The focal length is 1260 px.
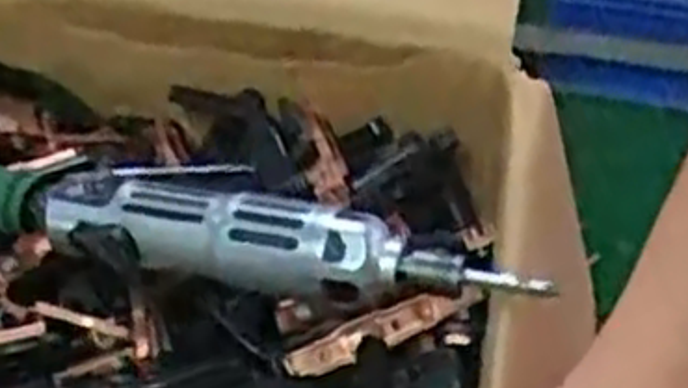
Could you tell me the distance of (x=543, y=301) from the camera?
0.509 m

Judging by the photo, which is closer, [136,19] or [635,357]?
[635,357]

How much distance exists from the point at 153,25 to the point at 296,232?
171 millimetres

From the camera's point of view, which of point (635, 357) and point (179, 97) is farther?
point (179, 97)

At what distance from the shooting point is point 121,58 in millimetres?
662

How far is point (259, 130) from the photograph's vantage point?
64.6 centimetres

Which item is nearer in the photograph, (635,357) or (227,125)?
(635,357)

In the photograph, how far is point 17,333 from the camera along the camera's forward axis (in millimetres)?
543

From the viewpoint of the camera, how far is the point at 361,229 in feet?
1.686

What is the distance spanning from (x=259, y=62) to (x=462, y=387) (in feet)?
0.668

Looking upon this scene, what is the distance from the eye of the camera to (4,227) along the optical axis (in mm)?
568

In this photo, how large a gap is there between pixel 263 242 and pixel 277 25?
14.0cm

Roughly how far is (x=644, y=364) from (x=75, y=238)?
0.977 feet

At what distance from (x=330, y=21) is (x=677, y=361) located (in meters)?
0.333

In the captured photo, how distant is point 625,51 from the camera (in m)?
0.673

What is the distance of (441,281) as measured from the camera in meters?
0.509

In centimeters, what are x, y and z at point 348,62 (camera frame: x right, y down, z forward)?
(0.2, -6.5, 62.9)

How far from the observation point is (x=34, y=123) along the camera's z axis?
0.638 meters

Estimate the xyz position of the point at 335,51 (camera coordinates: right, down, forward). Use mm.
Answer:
(-4, -70, 624)

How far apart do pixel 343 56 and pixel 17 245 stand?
0.181 meters

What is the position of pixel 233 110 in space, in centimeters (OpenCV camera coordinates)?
(-5.6, -4.2, 64.2)
